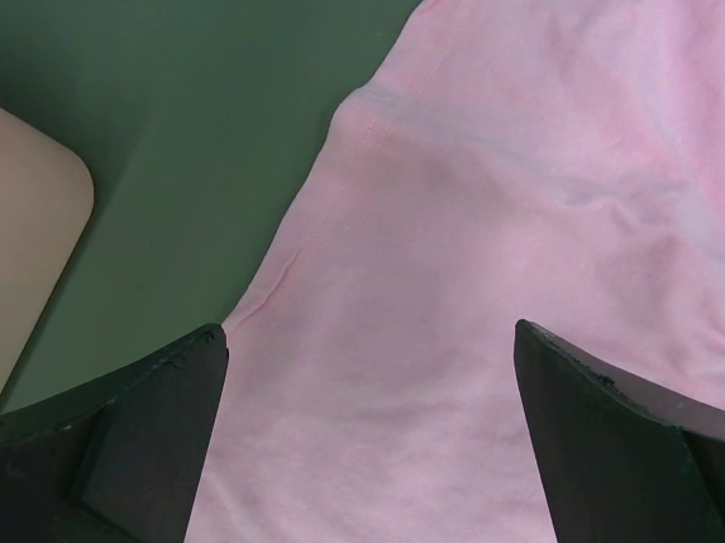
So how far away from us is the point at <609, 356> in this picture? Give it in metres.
0.203

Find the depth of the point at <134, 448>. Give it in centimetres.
9.3

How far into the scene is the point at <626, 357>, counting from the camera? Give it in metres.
0.202

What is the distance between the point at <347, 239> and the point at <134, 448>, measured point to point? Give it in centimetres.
13.5

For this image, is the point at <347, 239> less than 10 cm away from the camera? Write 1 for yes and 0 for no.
0

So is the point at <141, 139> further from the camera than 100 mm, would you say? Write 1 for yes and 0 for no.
1

